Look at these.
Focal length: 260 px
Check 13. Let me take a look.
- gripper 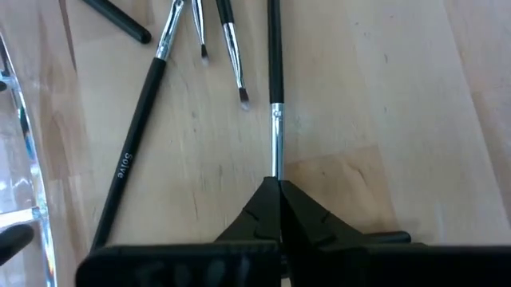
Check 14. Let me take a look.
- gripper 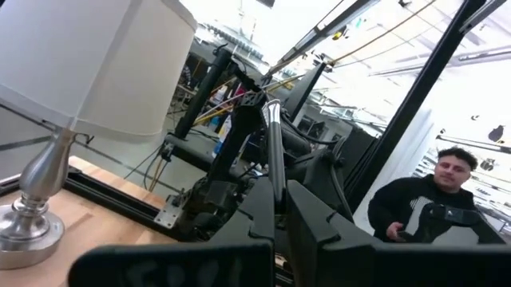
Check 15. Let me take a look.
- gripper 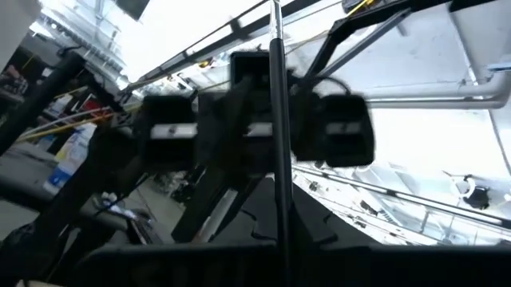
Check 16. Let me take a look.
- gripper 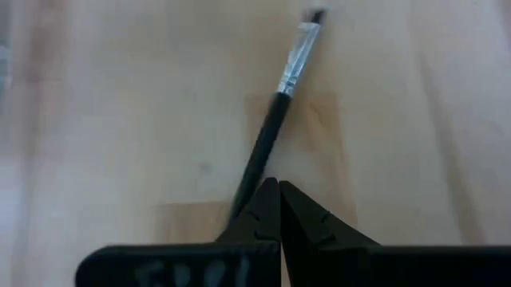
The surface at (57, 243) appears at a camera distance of 10.9 cm.
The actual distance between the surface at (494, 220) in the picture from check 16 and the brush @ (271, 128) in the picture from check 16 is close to 10.4 cm.
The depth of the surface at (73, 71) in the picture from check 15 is 80.4 cm.
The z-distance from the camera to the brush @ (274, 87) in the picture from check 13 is 11.4 cm.
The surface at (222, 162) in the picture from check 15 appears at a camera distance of 18.1 cm.
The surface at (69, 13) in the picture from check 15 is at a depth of 395.4 cm.
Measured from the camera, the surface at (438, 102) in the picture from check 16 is 12.2 cm away.
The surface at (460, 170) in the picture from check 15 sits 315.0 cm from the camera.
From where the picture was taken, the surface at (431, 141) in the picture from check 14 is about 369.0 cm away.
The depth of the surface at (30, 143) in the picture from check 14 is 226.2 cm.
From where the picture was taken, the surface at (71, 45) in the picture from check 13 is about 12.7 cm away.
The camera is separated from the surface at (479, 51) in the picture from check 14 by 266.4 cm.
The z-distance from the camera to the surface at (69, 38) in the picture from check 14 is 29.0 cm.
